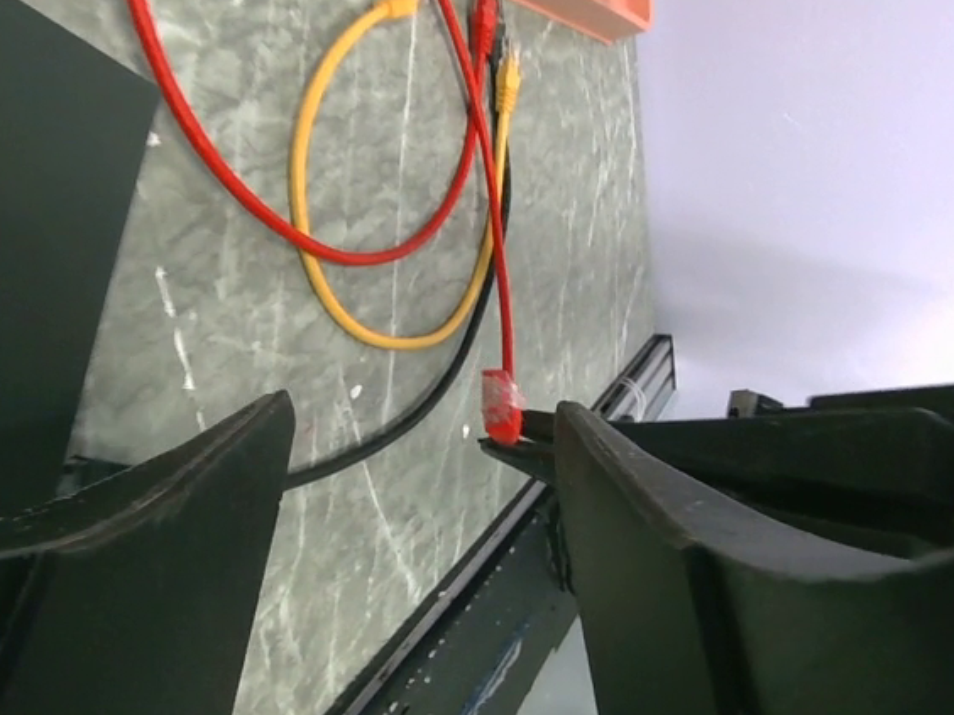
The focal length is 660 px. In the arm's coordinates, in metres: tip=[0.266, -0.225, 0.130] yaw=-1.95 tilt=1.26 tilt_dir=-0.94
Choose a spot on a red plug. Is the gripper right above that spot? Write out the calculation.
Red plug: pixel (503, 398)
Going straight down, the gripper lands at: (115, 396)
Error right in the image ≈ 0.040 m
Error up in the image ≈ 0.002 m
Image right, in the arm's axes = (cos(yaw), sin(yaw)) = (cos(-1.95), sin(-1.95)) = (-0.370, -0.929)
Image up, in the arm's axes = (-sin(yaw), cos(yaw)) = (0.929, -0.370)
Move = error right × image right + error up × image up = 0.040 × (-0.370, -0.929) + 0.002 × (0.929, -0.370) = (-0.013, -0.038) m
New position = tip + move = (0.266, -0.225) + (-0.013, -0.038) = (0.253, -0.263) m
Length of the move = √((-0.013)² + (-0.038)²) = 0.040 m
Lined up (within 0.02 m)? 0.040 ≥ 0.02, so no
